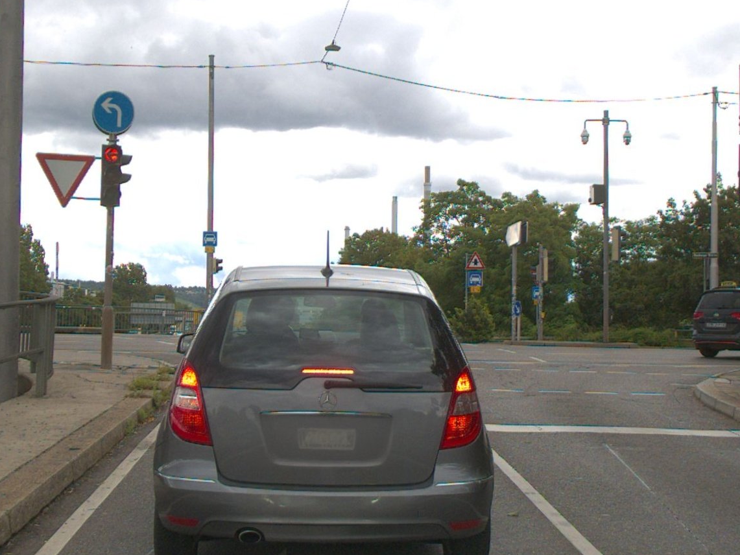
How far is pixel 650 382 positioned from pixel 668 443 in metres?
7.50

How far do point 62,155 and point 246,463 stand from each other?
36.1 ft

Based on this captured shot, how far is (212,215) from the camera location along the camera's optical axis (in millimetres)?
46032

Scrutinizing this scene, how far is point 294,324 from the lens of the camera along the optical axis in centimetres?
663

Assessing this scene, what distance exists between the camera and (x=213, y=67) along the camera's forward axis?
152 ft

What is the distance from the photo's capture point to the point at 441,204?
74.0 metres

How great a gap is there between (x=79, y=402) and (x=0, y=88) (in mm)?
3407

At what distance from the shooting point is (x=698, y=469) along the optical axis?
29.0ft

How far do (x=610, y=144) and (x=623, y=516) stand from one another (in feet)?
78.7

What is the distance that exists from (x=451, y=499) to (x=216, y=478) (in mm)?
1136

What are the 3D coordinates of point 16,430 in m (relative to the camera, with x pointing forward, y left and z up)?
(8.90, 3.03, -1.25)

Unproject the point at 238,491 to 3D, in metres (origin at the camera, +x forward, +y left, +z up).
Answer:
(4.96, 0.63, -0.97)

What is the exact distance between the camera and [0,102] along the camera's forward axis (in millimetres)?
11397

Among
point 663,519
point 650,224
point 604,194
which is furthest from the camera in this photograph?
point 650,224

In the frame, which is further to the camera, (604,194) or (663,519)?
(604,194)

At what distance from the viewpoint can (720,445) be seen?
34.1 feet

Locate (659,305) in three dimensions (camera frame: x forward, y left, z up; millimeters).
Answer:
(52455, -14381, -1288)

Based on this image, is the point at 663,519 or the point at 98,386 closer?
the point at 663,519

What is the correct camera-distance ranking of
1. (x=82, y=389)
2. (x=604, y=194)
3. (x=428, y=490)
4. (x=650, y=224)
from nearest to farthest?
(x=428, y=490) < (x=82, y=389) < (x=604, y=194) < (x=650, y=224)

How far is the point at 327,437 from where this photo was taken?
16.5 feet

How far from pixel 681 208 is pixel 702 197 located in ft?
6.05

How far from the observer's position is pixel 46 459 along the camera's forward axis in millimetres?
7466

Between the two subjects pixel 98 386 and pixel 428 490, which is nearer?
pixel 428 490
